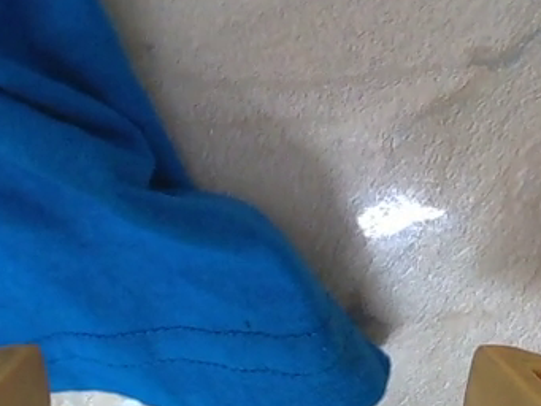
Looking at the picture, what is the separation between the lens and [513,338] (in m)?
0.115

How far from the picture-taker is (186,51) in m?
0.106

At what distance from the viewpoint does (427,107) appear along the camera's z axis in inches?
3.92

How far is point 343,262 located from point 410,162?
2.4 cm

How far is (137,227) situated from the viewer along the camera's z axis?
11.2 centimetres

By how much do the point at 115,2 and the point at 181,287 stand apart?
0.175 ft

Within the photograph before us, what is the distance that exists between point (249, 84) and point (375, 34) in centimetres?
2.3

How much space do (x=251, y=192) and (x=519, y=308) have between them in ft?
0.168

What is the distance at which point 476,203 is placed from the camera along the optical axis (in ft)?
0.344

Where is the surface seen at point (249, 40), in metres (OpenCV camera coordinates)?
(-0.003, -0.027, 0.102)

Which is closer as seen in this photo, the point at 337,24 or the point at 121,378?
the point at 337,24

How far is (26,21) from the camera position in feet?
0.340

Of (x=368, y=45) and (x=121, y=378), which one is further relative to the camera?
(x=121, y=378)

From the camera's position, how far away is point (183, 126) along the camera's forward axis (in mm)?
113

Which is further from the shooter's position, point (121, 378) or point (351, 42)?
point (121, 378)

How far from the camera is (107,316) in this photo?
5.02 inches

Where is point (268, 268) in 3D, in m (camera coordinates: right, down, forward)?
(0.000, 0.011, 0.110)

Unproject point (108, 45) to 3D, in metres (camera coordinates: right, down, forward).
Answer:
(-0.028, -0.027, 0.106)

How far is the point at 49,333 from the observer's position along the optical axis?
5.37 inches

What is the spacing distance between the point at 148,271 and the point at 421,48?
0.064 m
